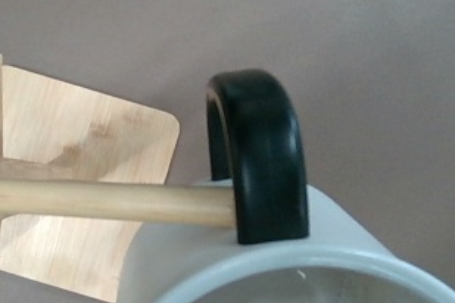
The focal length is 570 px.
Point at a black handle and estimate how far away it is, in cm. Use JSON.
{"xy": [258, 158], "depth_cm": 11.9}
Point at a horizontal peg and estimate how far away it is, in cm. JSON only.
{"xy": [96, 202], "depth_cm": 14.7}
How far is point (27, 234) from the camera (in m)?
0.46
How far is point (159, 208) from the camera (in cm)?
14.3
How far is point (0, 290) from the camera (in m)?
0.47
